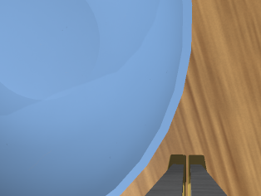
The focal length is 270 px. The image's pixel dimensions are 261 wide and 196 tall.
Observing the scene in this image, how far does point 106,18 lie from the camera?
148 millimetres

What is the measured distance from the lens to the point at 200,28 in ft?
0.466

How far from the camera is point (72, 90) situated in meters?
0.159

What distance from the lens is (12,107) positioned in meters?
0.166

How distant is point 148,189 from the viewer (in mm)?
160

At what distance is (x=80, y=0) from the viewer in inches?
5.96

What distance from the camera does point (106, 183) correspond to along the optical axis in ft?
0.372
